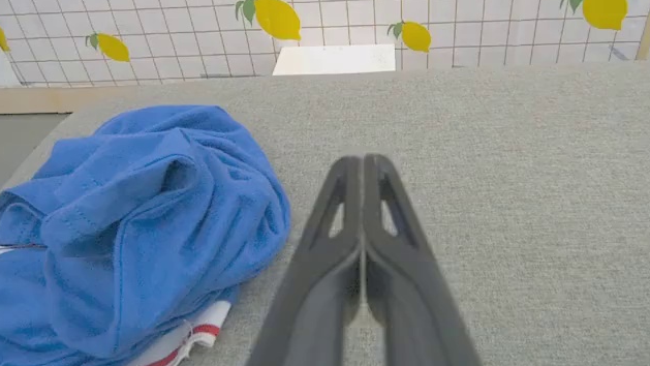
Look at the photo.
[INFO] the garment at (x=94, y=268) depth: 8.7 inches
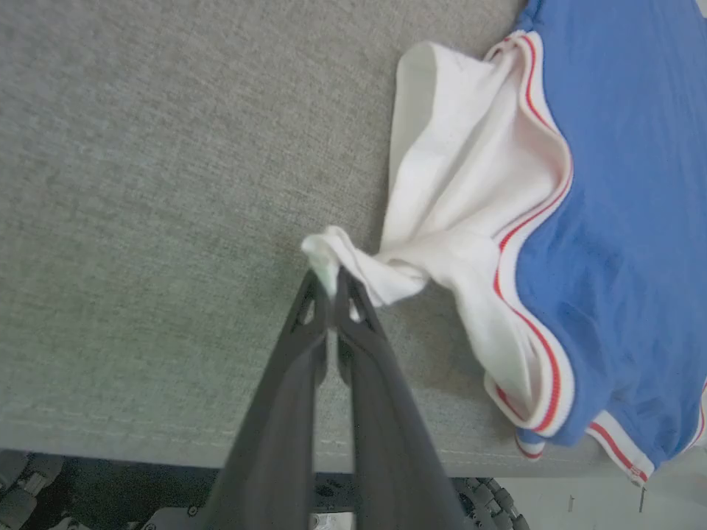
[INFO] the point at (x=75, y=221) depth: 3.2 inches
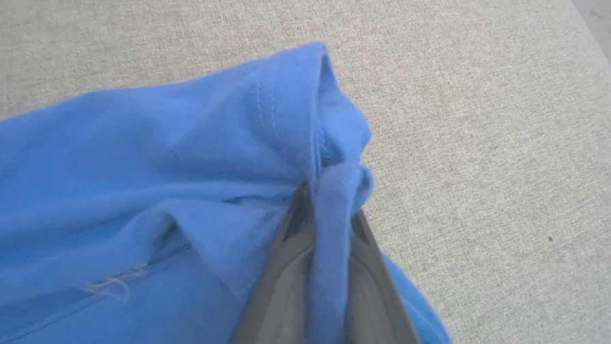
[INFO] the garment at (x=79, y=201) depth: 5.3 inches
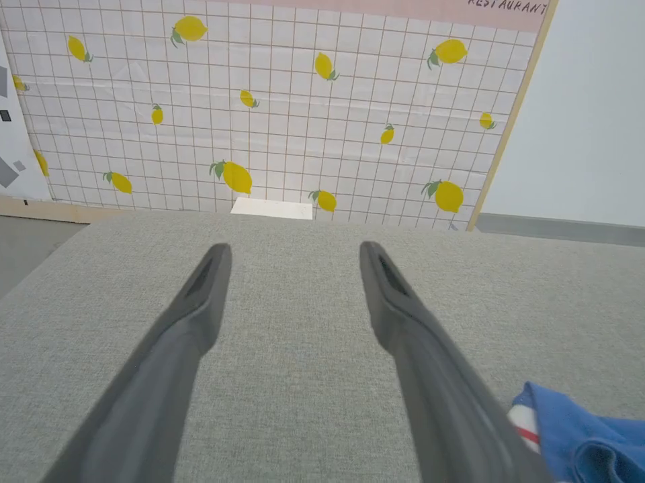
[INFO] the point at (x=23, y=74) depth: 26.1 inches
